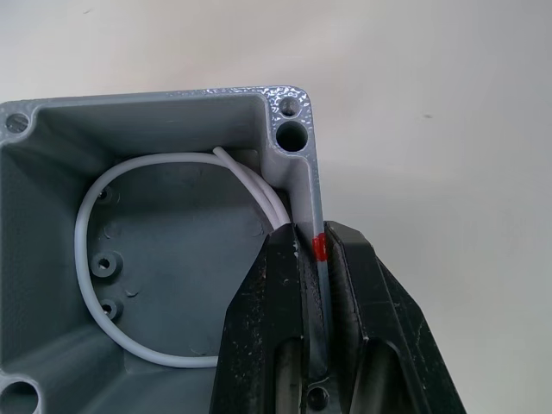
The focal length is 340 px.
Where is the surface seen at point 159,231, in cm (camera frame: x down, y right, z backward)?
(0.8, -3.8, -11.0)

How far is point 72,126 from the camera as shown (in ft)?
0.270

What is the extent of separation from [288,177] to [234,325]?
0.045m

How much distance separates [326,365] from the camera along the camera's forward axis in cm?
7.4

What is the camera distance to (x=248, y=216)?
11.2 cm

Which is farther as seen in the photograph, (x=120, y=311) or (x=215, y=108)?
(x=120, y=311)

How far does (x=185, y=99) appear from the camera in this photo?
0.249ft

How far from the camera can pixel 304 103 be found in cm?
8.0

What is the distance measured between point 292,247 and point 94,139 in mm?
62

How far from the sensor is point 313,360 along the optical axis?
7.4 centimetres

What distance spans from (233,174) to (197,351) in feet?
0.190

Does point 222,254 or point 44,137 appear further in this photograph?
point 222,254

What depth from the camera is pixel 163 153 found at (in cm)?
10.7

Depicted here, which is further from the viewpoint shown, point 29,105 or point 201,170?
point 201,170

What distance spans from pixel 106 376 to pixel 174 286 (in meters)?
0.031

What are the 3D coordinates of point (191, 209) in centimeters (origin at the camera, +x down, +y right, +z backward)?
(0.1, -2.8, -11.1)

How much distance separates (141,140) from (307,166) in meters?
0.050

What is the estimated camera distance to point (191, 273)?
109mm

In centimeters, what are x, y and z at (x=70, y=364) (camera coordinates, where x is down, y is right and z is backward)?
(4.0, -5.2, -8.4)

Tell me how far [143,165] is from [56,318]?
49mm

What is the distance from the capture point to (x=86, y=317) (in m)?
0.101
